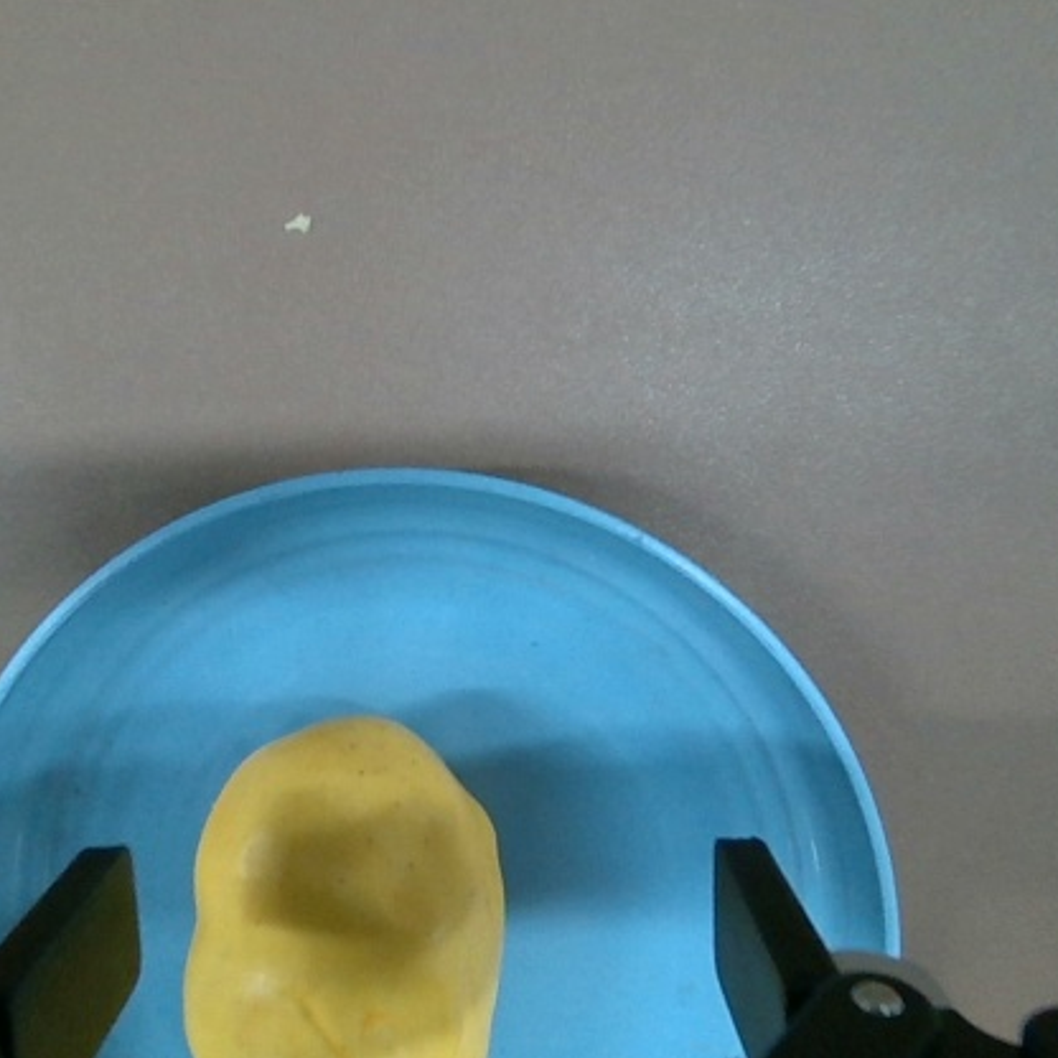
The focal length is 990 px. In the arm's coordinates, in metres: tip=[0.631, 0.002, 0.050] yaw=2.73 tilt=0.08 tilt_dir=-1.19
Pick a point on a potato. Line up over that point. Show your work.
Potato: pixel (347, 929)
Going straight down, the gripper lands at: (433, 843)
Gap right in the image ≈ -0.013 m
Gap up in the image ≈ -0.009 m
Image right, in the arm's axes = (cos(yaw), sin(yaw)) = (cos(2.73), sin(2.73)) = (-0.916, 0.400)
Image up, in the arm's axes = (-sin(yaw), cos(yaw)) = (-0.400, -0.916)
Move = gap right * image right + gap up * image up = -0.013 * (-0.916, 0.400) + (-0.009) * (-0.400, -0.916) = (0.016, 0.003) m
New position = tip + move = (0.631, 0.002) + (0.016, 0.003) = (0.647, 0.005) m
Length of the move = sqrt(0.016^2 + 0.003^2) = 0.016 m
Lined up to begin with (within 0.02 m)? 0.016 < 0.02, so yes
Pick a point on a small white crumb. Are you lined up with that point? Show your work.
Small white crumb: pixel (296, 222)
Going straight down, the gripper lands at: (433, 843)
Gap right in the image ≈ -0.031 m
Gap up in the image ≈ 0.119 m
Image right, in the arm's axes = (cos(yaw), sin(yaw)) = (cos(2.73), sin(2.73)) = (-0.916, 0.400)
Image up, in the arm's axes = (-sin(yaw), cos(yaw)) = (-0.400, -0.916)
Move = gap right * image right + gap up * image up = -0.031 * (-0.916, 0.400) + 0.119 * (-0.400, -0.916) = (-0.019, -0.121) m
New position = tip + move = (0.631, 0.002) + (-0.019, -0.121) = (0.612, -0.119) m
Length of the move = sqrt((-0.019)^2 + (-0.121)^2) = 0.122 m
Lined up (within 0.02 m)? 0.122 >= 0.02, so no
